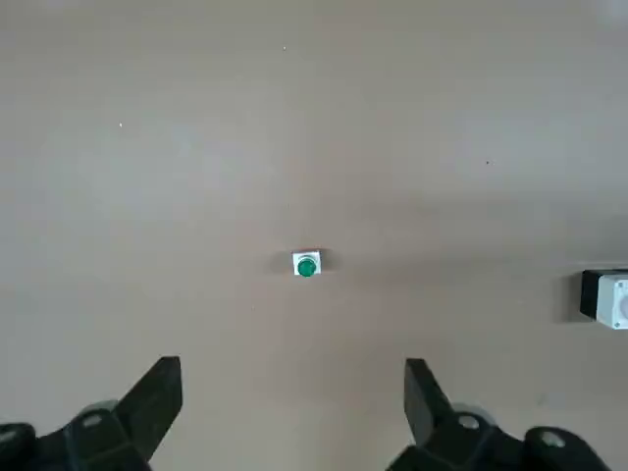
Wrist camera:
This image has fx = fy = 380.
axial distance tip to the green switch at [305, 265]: 344 millimetres.
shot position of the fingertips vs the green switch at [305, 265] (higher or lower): Lower.
